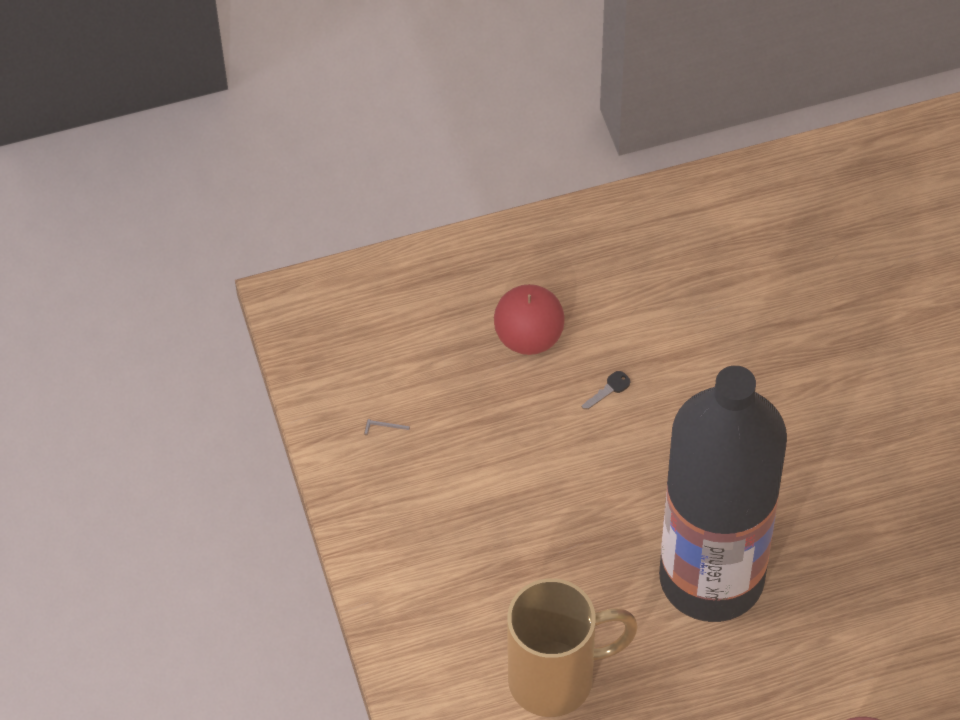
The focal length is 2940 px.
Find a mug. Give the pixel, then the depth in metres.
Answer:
(557, 631), 2.389 metres

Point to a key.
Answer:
(609, 388)

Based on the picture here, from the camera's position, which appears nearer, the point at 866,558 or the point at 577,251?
the point at 866,558

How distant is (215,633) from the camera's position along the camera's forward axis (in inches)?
136.15

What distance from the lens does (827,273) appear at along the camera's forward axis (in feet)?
8.508

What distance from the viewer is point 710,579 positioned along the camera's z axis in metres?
2.353

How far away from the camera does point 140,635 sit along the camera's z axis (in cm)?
345.8

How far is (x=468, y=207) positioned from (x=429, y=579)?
137.9 centimetres

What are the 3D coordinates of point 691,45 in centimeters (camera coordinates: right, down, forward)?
(26.2, -38.9, 364.4)

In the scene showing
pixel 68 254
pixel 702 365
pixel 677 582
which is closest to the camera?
pixel 677 582

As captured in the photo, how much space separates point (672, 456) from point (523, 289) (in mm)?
324

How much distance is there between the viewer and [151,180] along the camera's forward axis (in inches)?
149.40

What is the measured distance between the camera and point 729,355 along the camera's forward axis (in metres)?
2.551

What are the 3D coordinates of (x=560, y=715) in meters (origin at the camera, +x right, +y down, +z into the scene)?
(0.065, 0.287, 2.375)

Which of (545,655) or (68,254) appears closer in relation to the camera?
(545,655)

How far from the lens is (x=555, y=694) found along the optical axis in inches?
92.08

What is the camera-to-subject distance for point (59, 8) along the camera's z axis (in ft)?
11.896

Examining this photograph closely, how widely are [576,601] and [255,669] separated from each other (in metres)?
1.169

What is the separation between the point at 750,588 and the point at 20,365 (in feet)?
4.931
